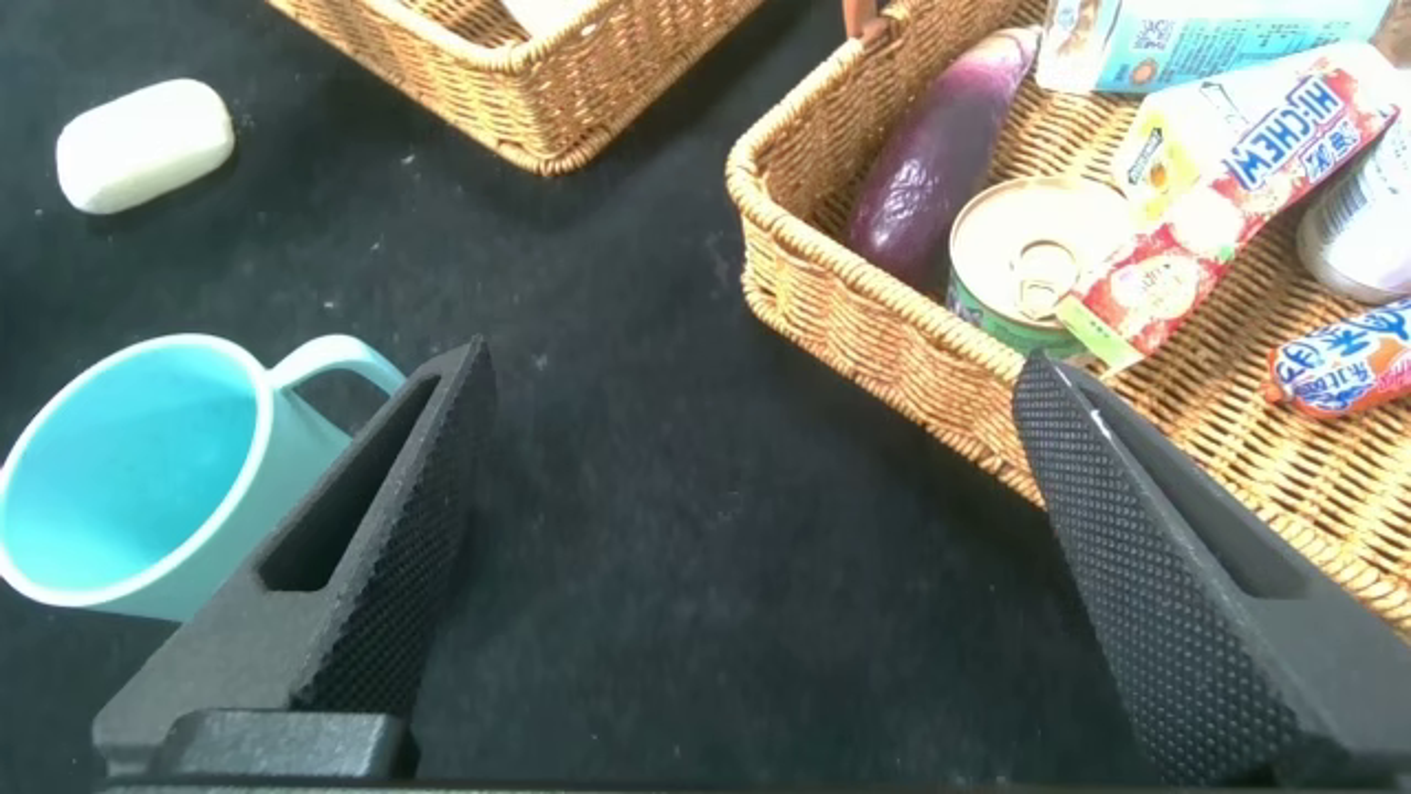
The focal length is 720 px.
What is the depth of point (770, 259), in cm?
27.0
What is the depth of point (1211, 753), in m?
0.074
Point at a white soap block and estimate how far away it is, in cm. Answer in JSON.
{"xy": [148, 142], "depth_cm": 37.3}
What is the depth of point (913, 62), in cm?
29.6
